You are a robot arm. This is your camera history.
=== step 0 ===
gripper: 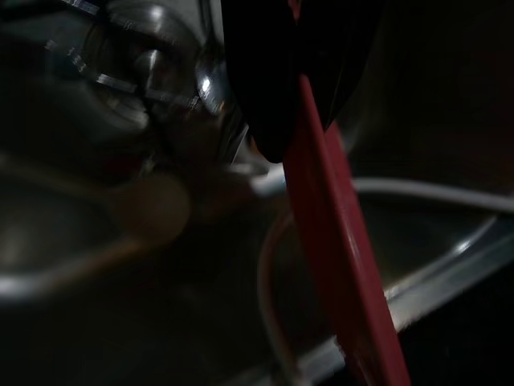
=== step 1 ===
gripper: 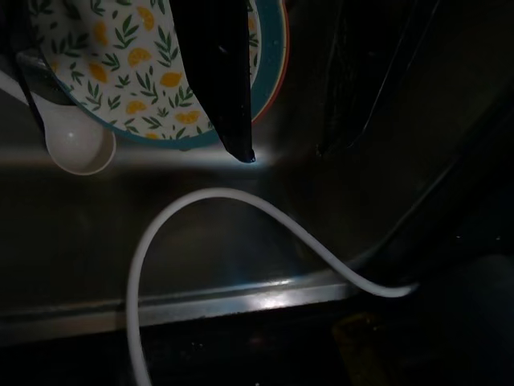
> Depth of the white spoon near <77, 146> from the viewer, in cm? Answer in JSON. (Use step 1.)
{"value_cm": 35.3}
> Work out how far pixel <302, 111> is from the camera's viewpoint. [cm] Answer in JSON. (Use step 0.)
{"value_cm": 7.4}
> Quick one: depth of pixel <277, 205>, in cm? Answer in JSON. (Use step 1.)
{"value_cm": 39.9}
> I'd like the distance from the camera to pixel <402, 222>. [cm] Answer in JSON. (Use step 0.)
{"value_cm": 30.1}
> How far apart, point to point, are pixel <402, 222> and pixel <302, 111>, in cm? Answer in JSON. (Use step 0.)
{"value_cm": 26.5}
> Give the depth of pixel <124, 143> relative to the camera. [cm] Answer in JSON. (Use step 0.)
{"value_cm": 31.1}
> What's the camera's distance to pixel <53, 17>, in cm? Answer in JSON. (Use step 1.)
{"value_cm": 26.1}
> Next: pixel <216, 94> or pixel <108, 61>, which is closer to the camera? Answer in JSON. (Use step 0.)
{"value": "pixel <108, 61>"}
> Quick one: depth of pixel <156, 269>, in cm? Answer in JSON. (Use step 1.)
{"value_cm": 33.9}
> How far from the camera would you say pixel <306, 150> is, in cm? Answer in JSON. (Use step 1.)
{"value_cm": 42.9}
